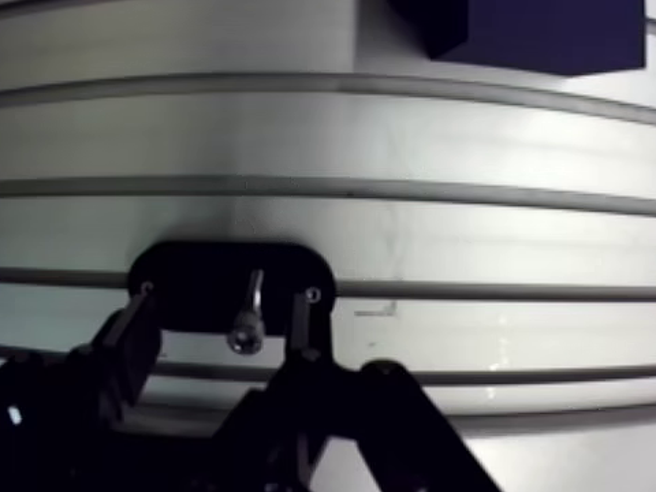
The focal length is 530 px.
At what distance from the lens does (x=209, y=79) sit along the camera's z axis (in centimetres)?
24.1

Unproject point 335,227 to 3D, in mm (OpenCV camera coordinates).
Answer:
(4, -9, 253)

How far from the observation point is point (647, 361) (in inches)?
10.66

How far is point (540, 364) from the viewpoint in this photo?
0.27 meters

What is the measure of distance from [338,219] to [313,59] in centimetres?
7.7

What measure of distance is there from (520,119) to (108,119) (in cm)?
20.3

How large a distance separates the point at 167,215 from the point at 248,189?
4.2cm

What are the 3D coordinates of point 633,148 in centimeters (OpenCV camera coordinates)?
(16.3, -5.3, 24.1)

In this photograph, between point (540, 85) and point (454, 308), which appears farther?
point (454, 308)

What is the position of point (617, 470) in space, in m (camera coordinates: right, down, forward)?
(0.191, 0.145, 0.282)

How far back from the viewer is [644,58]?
0.539 feet

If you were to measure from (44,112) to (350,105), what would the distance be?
158 millimetres

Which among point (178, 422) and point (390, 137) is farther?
point (178, 422)

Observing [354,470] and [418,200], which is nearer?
[418,200]

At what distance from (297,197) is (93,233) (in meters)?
0.11

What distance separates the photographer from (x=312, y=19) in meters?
0.23

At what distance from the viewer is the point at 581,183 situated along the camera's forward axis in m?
0.25

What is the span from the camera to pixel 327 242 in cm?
25.5

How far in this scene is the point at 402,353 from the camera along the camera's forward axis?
270 millimetres

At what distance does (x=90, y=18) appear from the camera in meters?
0.23

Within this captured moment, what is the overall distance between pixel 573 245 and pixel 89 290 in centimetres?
25.9
